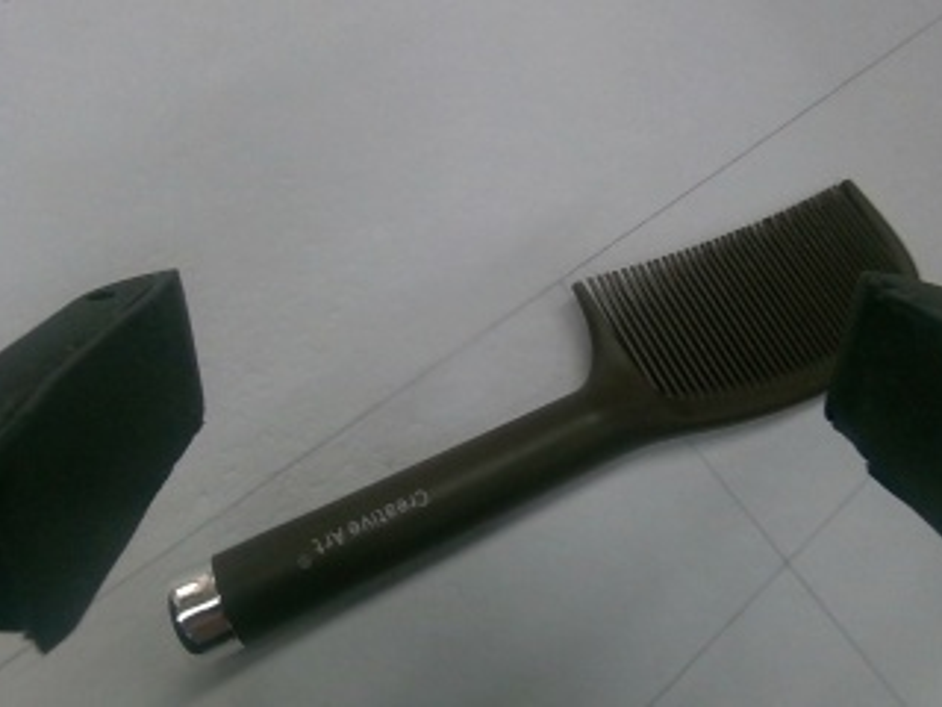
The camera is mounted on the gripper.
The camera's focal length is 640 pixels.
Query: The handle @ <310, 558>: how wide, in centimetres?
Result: Just about 1.7 centimetres.
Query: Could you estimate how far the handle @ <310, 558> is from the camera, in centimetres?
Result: Somewhere near 12.7 centimetres.
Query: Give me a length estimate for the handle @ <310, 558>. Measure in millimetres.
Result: About 95 millimetres, I think.
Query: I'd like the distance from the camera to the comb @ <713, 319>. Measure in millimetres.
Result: Somewhere near 172 millimetres.
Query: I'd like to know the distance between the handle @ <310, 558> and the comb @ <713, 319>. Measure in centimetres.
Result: It comes to 11.8 centimetres.
